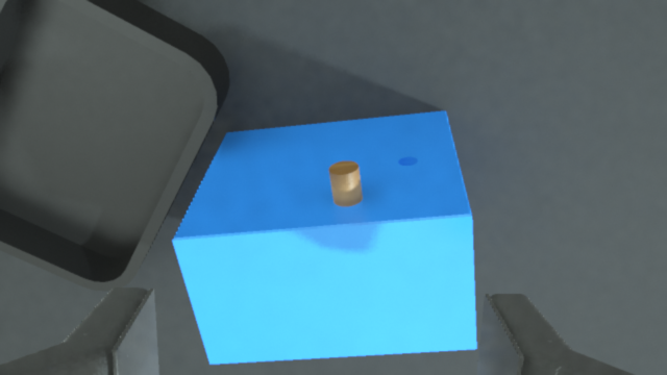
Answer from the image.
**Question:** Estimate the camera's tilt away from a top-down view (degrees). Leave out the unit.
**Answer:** 29

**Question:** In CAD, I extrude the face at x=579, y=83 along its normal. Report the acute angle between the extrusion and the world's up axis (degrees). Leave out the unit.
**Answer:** 0

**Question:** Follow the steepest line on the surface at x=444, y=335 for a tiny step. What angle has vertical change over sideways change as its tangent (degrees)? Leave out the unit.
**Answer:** 0

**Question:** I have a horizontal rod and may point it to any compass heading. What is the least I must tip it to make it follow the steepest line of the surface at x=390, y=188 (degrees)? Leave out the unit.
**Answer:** 90

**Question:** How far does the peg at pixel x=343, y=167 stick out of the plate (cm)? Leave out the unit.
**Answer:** 1

